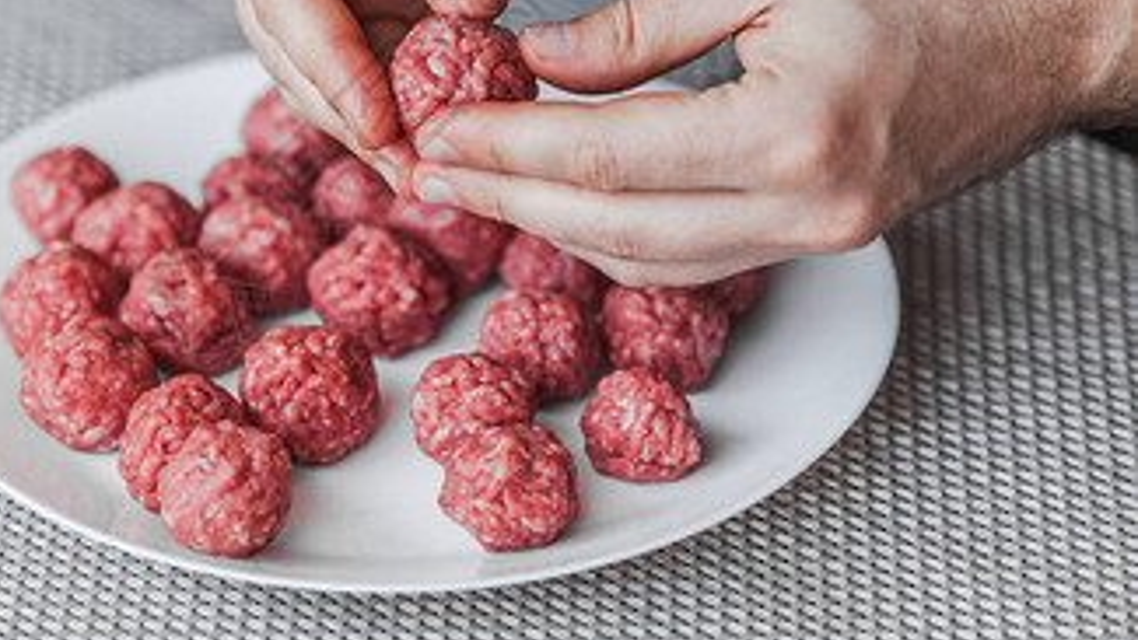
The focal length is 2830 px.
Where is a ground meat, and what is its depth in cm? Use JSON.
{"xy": [456, 68], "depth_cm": 75.6}
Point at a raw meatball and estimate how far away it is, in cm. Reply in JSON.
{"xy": [512, 487], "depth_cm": 72.7}
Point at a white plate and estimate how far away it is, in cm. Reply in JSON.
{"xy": [383, 477], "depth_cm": 76.4}
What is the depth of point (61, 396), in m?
0.761
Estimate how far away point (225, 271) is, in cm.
81.4
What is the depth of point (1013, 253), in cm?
85.5
